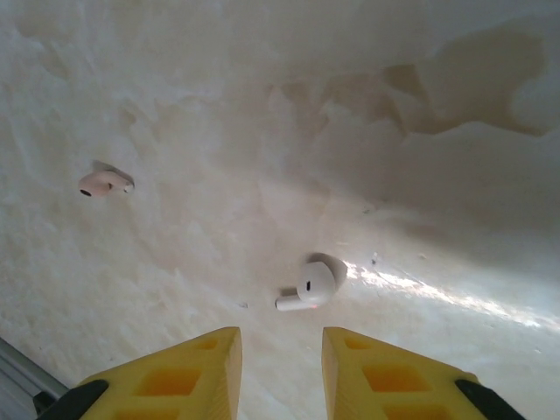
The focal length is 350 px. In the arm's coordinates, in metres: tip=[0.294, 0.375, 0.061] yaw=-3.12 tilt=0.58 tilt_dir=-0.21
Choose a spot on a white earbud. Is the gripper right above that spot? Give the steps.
White earbud: pixel (308, 287)
Where the gripper would land: (349, 270)
Gap right in the image ≈ -0.014 m
Gap up in the image ≈ -0.008 m
Image right, in the arm's axes = (cos(yaw), sin(yaw)) = (cos(-3.12), sin(-3.12)) = (-1.000, -0.022)
Image up, in the arm's axes = (-sin(yaw), cos(yaw)) = (0.022, -1.000)
Move = gap right * image right + gap up * image up = -0.014 * (-1.000, -0.022) + (-0.008) * (0.022, -1.000) = (0.014, 0.008) m
Goal = tip + move = (0.294, 0.375) + (0.014, 0.008) = (0.308, 0.383) m
Length of the move = sqrt(0.014^2 + 0.008^2) = 0.016 m
Lined up (within 0.02 m)? 0.016 < 0.02, so yes
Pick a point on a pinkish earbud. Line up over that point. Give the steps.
Pinkish earbud: pixel (101, 181)
Where the gripper would land: (349, 270)
Gap right in the image ≈ -0.142 m
Gap up in the image ≈ 0.021 m
Image right, in the arm's axes = (cos(yaw), sin(yaw)) = (cos(-3.12), sin(-3.12)) = (-1.000, -0.022)
Image up, in the arm's axes = (-sin(yaw), cos(yaw)) = (0.022, -1.000)
Move = gap right * image right + gap up * image up = -0.142 * (-1.000, -0.022) + 0.021 * (0.022, -1.000) = (0.142, -0.018) m
Goal = tip + move = (0.294, 0.375) + (0.142, -0.018) = (0.436, 0.357) m
Length of the move = sqrt(0.142^2 + (-0.018)^2) = 0.143 m
Lined up to begin with (within 0.02 m)? 0.143 >= 0.02, so no
